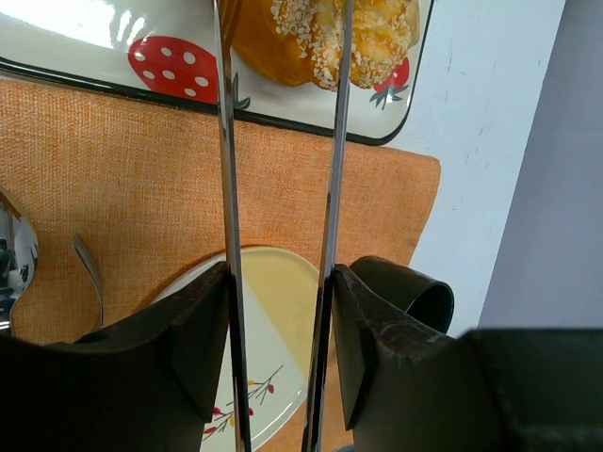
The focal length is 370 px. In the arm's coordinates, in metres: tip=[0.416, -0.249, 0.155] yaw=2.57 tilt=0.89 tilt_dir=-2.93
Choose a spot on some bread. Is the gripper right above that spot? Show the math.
Bread: pixel (289, 40)
Where the gripper would land: (161, 212)
Gap right in the image ~ 0.057 m
Gap up in the image ~ 0.100 m
Image right, in the arm's axes = (cos(yaw), sin(yaw)) = (cos(2.57), sin(2.57)) = (-0.841, 0.541)
Image up, in the arm's axes = (-sin(yaw), cos(yaw)) = (-0.541, -0.841)
Move = gap right * image right + gap up * image up = 0.057 * (-0.841, 0.541) + 0.100 * (-0.541, -0.841) = (-0.102, -0.053) m
Target = tip + move = (0.416, -0.249) + (-0.102, -0.053) = (0.314, -0.302) m
Distance to move = sqrt((-0.102)**2 + (-0.053)**2) = 0.115 m
Lined up (within 0.02 m)? 0.115 >= 0.02, so no
